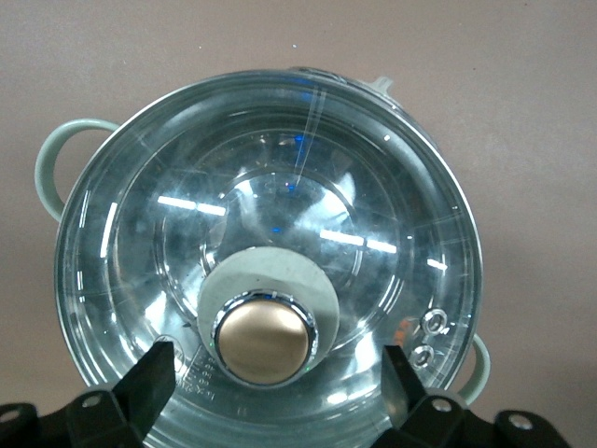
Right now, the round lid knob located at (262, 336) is 2.8cm from the gripper tips.
